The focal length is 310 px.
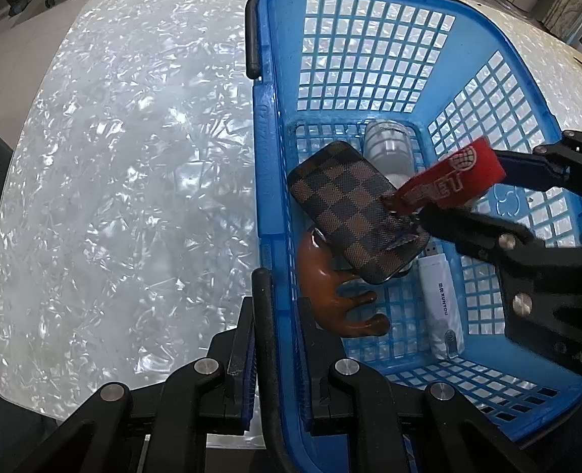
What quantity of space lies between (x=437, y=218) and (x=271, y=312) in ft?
0.36

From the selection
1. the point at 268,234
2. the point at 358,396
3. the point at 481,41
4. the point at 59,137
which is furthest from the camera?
the point at 59,137

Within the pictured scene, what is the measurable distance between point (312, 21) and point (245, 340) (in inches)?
8.31

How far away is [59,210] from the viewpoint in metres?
0.24

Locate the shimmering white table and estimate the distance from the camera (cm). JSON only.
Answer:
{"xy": [110, 170], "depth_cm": 25.1}

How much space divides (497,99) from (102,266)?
0.35 m

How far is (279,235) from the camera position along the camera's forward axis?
0.12 meters

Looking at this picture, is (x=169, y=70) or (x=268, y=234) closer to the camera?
(x=268, y=234)

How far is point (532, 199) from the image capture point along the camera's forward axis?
16.4cm

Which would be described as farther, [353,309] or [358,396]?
[353,309]

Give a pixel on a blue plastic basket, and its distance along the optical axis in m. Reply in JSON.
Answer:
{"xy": [267, 155], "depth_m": 0.123}

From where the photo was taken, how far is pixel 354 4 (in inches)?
6.62

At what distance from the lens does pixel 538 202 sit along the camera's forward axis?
159 mm

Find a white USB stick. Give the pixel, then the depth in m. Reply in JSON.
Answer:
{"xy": [438, 306], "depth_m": 0.225}

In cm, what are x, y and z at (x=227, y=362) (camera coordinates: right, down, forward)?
(-1.8, 3.6, 8.3)

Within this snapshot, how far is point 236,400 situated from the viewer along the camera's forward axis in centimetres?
7.1

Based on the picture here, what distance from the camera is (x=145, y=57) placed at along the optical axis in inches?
11.32

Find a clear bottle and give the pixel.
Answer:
(387, 144)

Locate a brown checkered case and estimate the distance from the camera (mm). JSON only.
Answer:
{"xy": [357, 210], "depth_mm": 227}

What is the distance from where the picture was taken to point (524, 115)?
158 mm

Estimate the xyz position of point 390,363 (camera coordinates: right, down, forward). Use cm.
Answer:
(8.1, 10.3, 22.7)

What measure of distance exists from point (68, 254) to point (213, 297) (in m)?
0.14
